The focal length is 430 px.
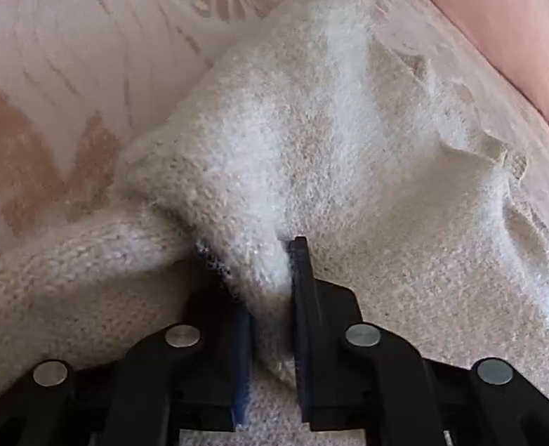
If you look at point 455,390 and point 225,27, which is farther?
point 225,27

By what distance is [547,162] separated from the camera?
0.500m

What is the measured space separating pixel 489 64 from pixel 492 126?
0.301 meters

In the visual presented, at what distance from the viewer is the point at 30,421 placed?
58mm

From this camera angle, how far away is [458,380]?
7.6 centimetres

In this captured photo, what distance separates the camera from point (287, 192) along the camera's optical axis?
13.3 centimetres

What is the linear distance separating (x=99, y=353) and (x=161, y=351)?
0.074 feet

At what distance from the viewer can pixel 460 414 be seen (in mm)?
70

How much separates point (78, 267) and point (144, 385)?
0.105ft

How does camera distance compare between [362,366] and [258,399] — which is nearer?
[362,366]

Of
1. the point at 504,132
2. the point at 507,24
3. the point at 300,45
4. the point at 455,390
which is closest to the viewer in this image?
the point at 455,390

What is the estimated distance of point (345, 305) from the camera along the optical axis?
0.094 m

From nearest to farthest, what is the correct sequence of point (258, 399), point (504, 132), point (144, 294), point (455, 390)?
point (455, 390) < point (144, 294) < point (258, 399) < point (504, 132)

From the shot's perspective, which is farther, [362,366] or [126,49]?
[126,49]

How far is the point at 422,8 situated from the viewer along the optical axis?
0.474 m

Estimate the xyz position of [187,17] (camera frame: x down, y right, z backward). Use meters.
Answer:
(-0.081, -0.035, -0.157)

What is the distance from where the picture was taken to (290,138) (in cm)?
14.0

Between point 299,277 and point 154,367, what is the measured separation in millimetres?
43

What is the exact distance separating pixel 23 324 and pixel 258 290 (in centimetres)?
5.2

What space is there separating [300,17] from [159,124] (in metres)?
0.079

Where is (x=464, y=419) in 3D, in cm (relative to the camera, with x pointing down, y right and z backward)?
(3.8, 3.4, -6.9)

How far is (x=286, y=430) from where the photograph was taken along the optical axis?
4.58 inches

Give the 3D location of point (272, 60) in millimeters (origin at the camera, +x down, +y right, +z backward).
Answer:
(-58, -1, -149)
